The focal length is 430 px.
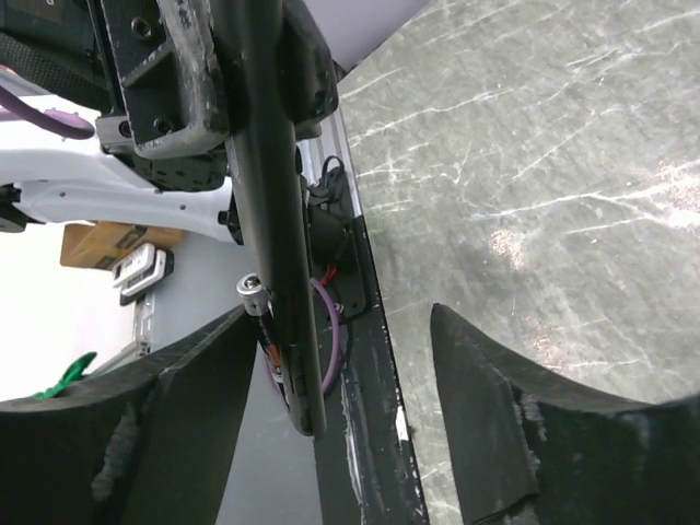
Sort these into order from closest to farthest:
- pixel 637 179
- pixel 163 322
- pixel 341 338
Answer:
1. pixel 637 179
2. pixel 341 338
3. pixel 163 322

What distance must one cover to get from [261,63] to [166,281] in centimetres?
79.9

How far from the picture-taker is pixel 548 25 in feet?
1.350

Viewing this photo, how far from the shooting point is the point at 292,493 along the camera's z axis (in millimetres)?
455

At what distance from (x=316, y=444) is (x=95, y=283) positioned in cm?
88.6

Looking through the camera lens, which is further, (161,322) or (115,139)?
(161,322)

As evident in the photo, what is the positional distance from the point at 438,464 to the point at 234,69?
36.4 cm

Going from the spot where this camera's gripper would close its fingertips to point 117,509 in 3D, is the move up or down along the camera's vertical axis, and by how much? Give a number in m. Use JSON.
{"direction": "down", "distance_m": 0.022}

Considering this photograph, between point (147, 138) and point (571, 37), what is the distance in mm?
401

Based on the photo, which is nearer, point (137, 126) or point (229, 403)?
point (229, 403)

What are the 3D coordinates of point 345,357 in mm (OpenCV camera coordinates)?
(-14, 104, 461)

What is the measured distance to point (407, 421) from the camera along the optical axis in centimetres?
39.4

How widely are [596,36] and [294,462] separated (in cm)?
51.1

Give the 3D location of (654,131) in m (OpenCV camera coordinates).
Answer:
(0.226, -0.098, 0.324)

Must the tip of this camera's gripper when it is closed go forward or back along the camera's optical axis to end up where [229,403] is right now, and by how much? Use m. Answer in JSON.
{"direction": "back", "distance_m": 0.031}

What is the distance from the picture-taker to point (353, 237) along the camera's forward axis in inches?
19.67

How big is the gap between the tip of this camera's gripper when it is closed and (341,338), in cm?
32.4

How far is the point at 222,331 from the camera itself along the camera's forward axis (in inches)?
4.51

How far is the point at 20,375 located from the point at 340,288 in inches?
49.44

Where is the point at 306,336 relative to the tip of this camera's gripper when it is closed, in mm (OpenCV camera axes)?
(-9, 3, -30)

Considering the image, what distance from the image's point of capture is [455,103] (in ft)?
1.513

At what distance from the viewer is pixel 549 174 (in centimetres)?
37.0

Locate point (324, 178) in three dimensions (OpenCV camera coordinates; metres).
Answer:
(-0.044, -0.106, 0.565)

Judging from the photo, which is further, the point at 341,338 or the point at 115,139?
the point at 341,338

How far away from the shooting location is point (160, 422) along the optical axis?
0.079m

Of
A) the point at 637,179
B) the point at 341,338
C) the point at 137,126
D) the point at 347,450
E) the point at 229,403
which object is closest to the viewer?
the point at 229,403

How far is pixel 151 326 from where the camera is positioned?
792 millimetres
